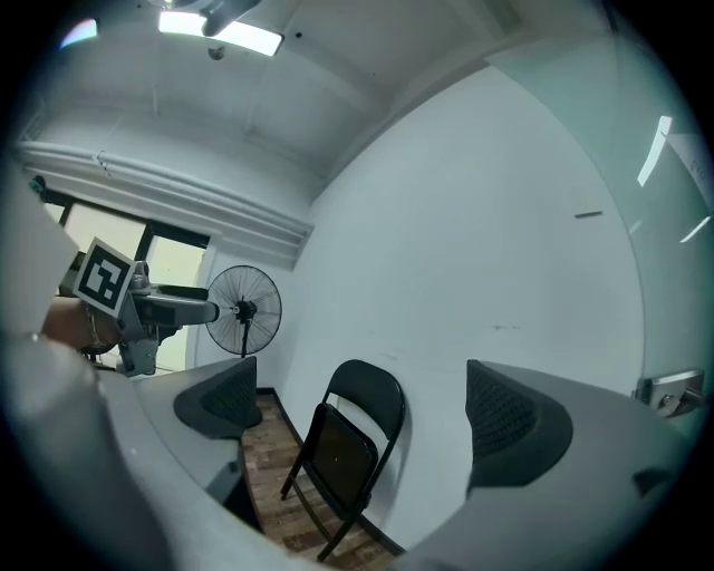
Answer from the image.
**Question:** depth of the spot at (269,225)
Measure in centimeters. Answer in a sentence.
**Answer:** Seen from the camera, the spot at (269,225) lies at a depth of 178.0 centimeters.

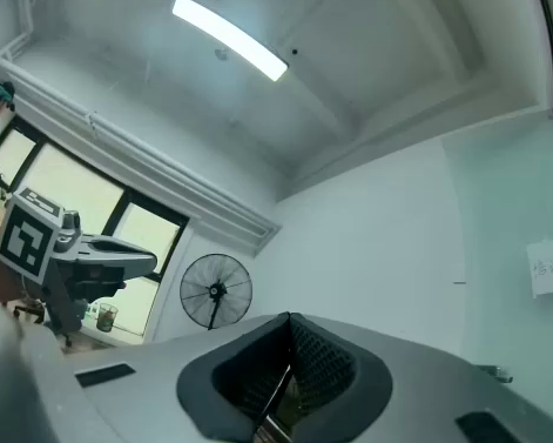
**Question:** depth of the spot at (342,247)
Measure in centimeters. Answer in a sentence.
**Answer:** Seen from the camera, the spot at (342,247) lies at a depth of 134.7 centimeters.

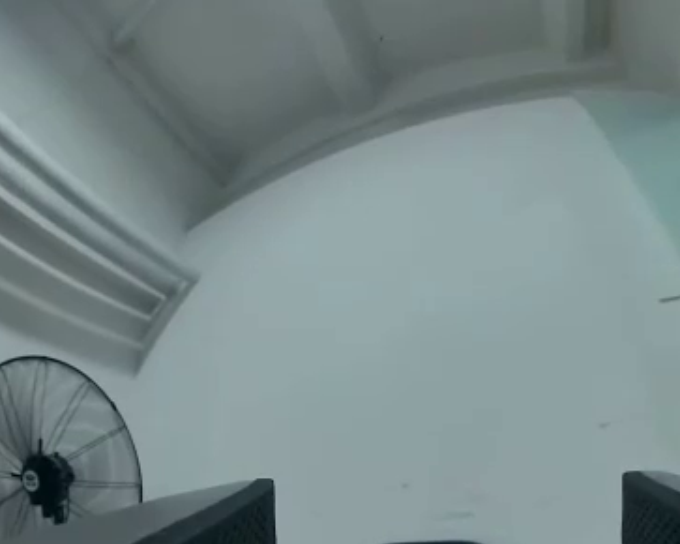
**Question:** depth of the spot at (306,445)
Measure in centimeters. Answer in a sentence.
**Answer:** Seen from the camera, the spot at (306,445) lies at a depth of 73.1 centimeters.

